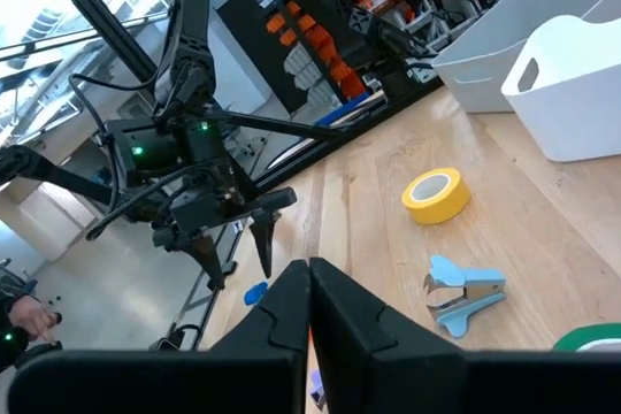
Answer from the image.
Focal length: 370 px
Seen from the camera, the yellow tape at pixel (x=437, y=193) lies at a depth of 38.5 cm.
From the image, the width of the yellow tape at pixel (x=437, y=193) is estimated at 5.8 cm.
